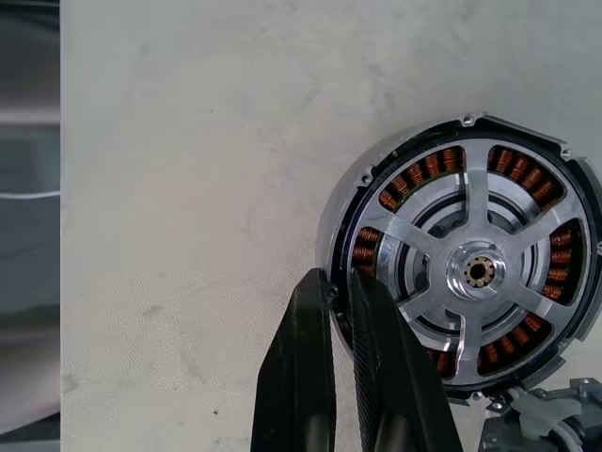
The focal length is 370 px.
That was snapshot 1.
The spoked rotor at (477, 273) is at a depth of 97 millimetres.
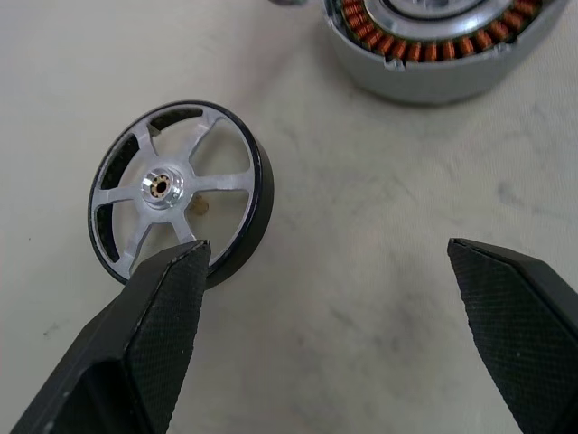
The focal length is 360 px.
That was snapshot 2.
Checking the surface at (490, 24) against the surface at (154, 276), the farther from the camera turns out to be the surface at (490, 24).
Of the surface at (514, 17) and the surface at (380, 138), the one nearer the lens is the surface at (514, 17).
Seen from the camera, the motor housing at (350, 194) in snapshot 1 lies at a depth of 97 millimetres.
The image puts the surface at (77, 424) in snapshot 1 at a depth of 141 millimetres.
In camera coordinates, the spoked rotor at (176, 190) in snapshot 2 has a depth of 153 millimetres.
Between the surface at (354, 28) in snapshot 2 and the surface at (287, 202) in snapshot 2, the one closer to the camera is the surface at (354, 28) in snapshot 2.
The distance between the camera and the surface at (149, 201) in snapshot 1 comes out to 144 millimetres.
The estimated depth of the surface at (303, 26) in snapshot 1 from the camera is 148 millimetres.
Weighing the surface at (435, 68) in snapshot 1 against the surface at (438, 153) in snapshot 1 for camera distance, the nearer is the surface at (438, 153) in snapshot 1.
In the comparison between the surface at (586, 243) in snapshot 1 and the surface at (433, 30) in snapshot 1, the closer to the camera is the surface at (586, 243) in snapshot 1.
